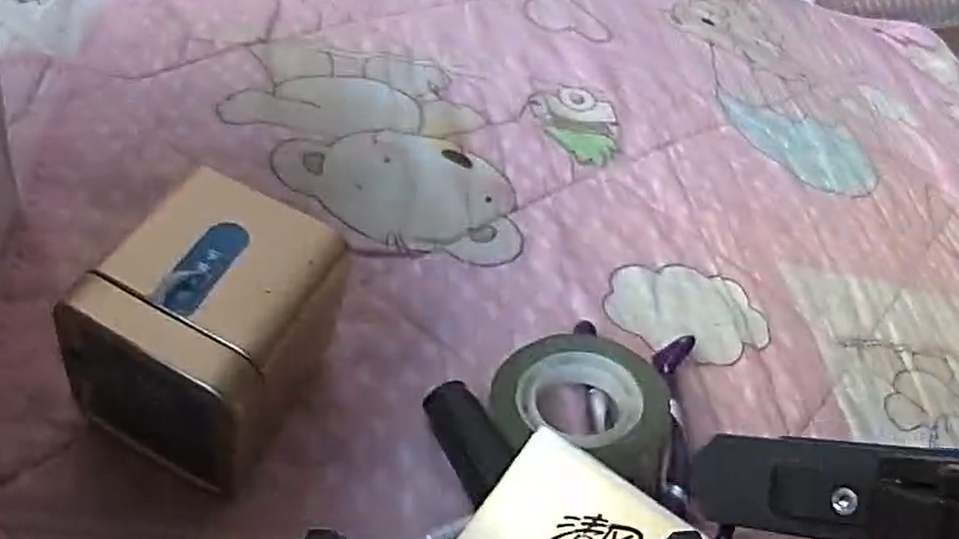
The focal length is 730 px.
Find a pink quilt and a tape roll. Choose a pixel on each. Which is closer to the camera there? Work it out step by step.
Pink quilt: at (622, 132), depth ≈ 30.3 cm
Tape roll: at (628, 448), depth ≈ 16.5 cm
Compare the depths: 16.5 < 30.3
Closer: tape roll
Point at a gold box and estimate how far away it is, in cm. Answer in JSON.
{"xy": [195, 335], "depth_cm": 13.1}
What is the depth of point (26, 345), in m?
0.163
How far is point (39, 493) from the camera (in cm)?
14.4
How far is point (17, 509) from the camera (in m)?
0.140
